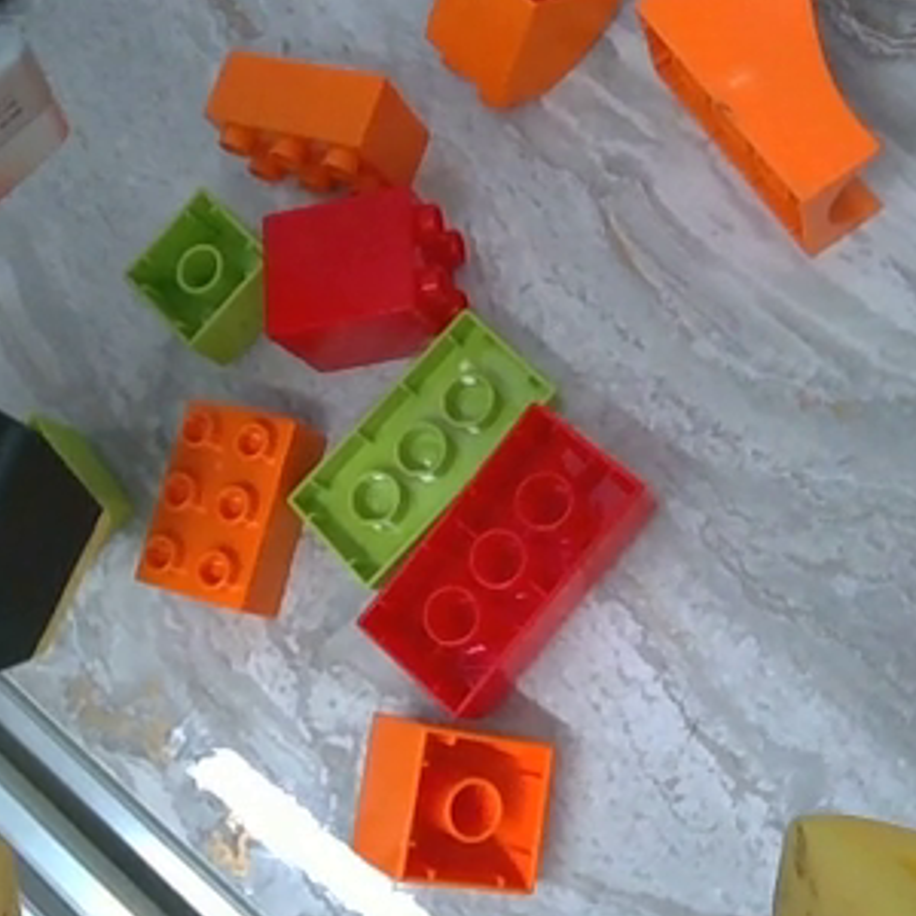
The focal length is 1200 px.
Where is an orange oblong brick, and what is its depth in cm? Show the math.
Pixel: (334, 126)
Opposite edges: (209, 109), (426, 145)
Apparent size = sqrt((426 - 209)^2 + (145 - 109)^2) = 220 px
Real size: about 5.6 cm
Distance = focal length * real size / apparent size = 1200 * 5.6 / 220 = 30.5 cm
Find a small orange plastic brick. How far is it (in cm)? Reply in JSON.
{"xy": [734, 35], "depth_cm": 25.5}
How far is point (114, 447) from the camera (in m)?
0.330
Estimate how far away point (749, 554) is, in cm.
25.9
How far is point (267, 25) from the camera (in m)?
0.345
